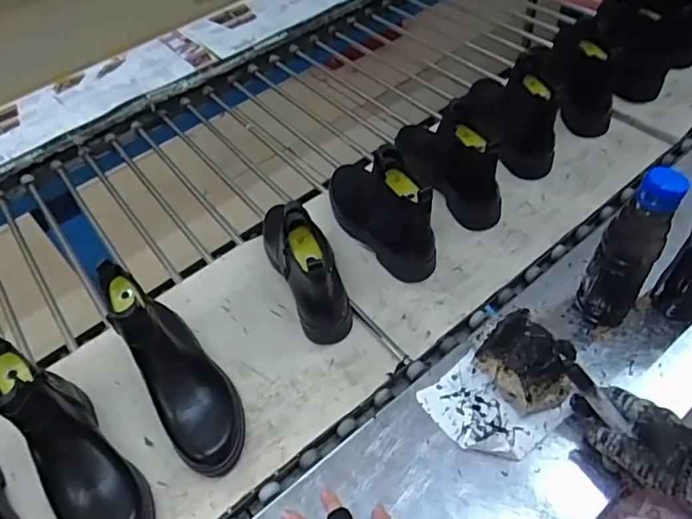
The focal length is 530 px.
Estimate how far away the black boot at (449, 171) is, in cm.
84.3
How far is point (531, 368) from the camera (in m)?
0.56
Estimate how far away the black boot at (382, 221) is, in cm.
78.1
